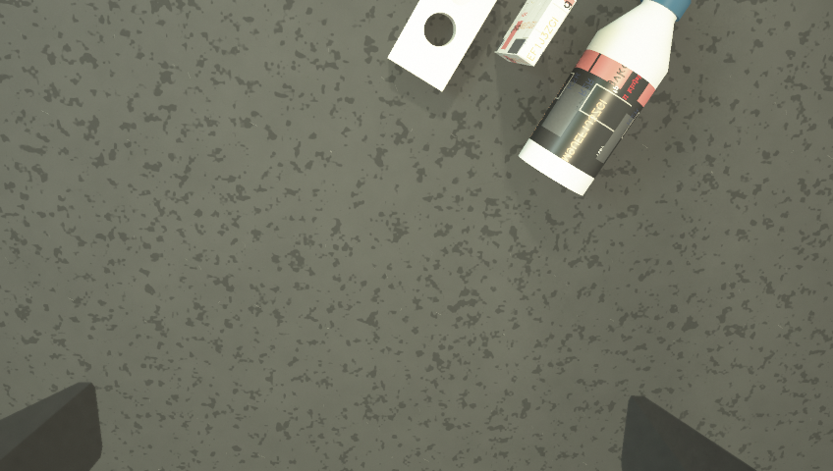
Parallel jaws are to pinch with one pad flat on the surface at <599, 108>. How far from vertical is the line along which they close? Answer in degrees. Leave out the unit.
14

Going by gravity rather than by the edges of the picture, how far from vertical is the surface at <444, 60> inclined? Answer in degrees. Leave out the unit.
90

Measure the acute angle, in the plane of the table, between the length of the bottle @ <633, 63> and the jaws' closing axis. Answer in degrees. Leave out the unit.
61

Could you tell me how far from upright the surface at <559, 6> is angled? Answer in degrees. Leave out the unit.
90

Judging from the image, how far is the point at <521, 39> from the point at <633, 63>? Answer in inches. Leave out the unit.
3.1

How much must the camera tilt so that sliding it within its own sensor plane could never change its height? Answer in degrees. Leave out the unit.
19

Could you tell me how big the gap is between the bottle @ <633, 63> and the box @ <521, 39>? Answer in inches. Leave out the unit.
1.5

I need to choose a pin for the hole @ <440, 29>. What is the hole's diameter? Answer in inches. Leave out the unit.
0.9

